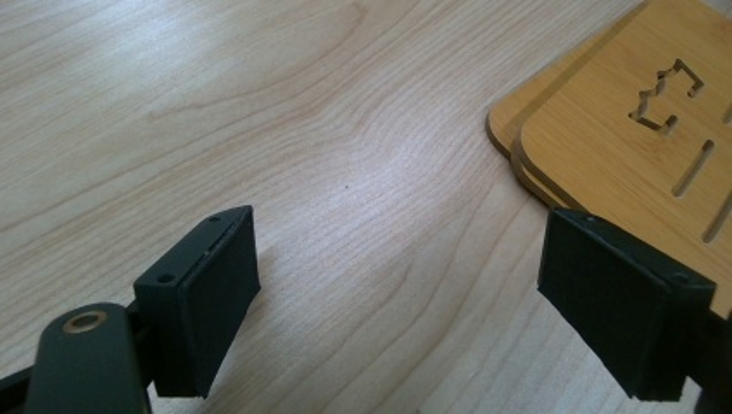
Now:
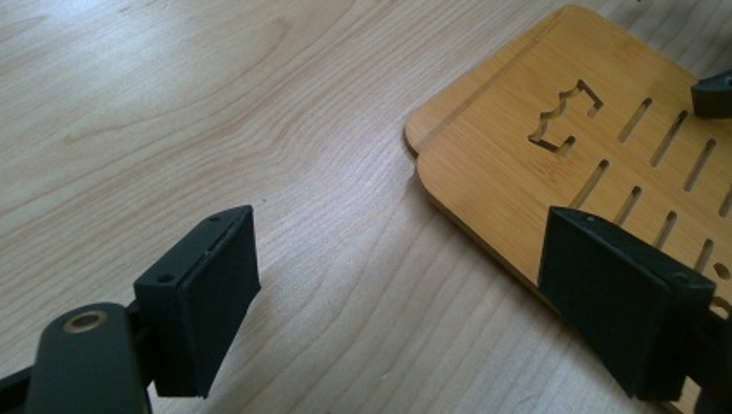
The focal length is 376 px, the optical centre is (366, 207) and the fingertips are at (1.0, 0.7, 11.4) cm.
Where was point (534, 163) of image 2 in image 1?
[636, 140]
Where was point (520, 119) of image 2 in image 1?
[619, 97]
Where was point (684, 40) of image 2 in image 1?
out of view
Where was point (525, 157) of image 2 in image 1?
[627, 134]
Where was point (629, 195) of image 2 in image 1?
out of view
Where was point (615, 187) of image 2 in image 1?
[723, 168]
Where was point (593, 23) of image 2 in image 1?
[686, 1]
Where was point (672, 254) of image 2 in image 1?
out of view
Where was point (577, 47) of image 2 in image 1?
[673, 25]
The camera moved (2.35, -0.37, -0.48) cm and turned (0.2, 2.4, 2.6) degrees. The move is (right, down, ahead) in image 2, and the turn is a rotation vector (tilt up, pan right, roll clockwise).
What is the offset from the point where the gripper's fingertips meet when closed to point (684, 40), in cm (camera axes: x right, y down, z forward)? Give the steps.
In image 1: out of view, so can't triangulate
Depth by eye ≈ 20.3 cm
Right of the camera ≈ 17.4 cm
Down from the camera ≈ -9.1 cm
Offset = (right, down, depth) − fingertips = (17.4, -9.1, 20.3) − (1.0, 0.7, 11.4) = (16.4, -9.8, 8.9) cm
Would the fingertips close on that exact spot? no
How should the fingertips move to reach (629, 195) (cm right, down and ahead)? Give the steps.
In image 1: out of view, so can't triangulate
Depth by eye ≈ 14.5 cm
Right of the camera ≈ 10.3 cm
Down from the camera ≈ -0.4 cm
Offset = (right, down, depth) − fingertips = (10.3, -0.4, 14.5) − (1.0, 0.7, 11.4) = (9.3, -1.1, 3.1) cm
Would the fingertips close on that exact spot? no
